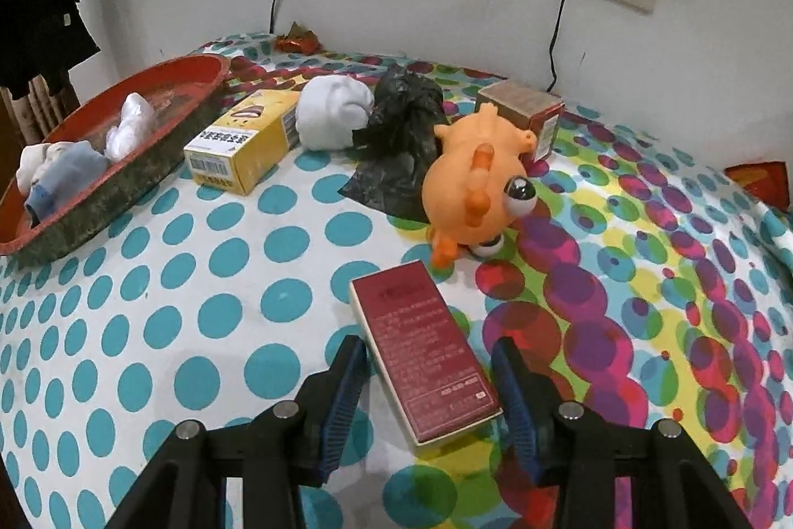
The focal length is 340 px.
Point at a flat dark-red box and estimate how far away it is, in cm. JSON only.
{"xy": [428, 347], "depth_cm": 10.3}
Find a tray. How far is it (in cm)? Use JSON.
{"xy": [155, 166], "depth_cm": 18.5}
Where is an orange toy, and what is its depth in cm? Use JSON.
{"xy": [477, 185], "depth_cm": 12.4}
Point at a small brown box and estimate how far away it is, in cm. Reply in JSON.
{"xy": [519, 114], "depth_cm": 17.7}
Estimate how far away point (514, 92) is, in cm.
19.2
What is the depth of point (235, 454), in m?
0.062
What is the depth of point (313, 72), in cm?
30.9
